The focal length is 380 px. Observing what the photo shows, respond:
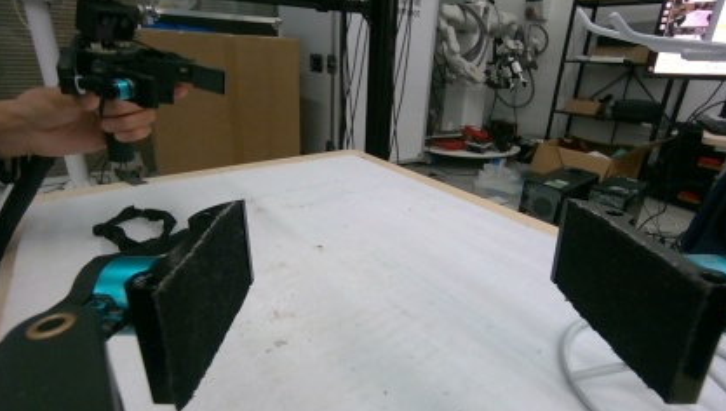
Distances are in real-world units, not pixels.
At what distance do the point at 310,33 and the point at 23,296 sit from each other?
228.2 centimetres

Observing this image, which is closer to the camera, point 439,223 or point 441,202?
point 439,223

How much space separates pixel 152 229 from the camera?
42.8 cm

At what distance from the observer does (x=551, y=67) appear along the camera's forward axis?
10.303 ft

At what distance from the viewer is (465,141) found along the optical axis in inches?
118.40

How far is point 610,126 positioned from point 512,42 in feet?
3.211

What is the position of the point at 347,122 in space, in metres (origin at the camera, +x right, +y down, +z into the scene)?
(-0.062, -0.329, 1.506)

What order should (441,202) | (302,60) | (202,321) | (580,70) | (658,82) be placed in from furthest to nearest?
1. (580,70)
2. (658,82)
3. (302,60)
4. (441,202)
5. (202,321)

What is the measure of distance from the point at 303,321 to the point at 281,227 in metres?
0.172

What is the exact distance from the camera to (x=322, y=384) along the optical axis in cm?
24.0

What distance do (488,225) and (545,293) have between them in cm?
14.3

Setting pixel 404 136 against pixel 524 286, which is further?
pixel 404 136

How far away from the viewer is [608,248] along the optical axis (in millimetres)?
79

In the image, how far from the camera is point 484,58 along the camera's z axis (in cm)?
295.7

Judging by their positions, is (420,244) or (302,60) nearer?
(420,244)

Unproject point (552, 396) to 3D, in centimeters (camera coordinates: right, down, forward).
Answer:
(12.0, 12.1, 23.8)

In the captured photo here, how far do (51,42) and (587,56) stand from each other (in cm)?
324.8

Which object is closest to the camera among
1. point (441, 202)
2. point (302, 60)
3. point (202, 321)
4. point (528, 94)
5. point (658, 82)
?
point (202, 321)

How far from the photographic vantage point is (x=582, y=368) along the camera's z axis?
0.259 meters

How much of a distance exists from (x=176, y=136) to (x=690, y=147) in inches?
109.22

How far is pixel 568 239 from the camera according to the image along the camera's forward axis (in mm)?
93

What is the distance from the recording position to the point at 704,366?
0.203 ft

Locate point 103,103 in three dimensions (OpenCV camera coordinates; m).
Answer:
(-0.235, -0.092, 0.340)
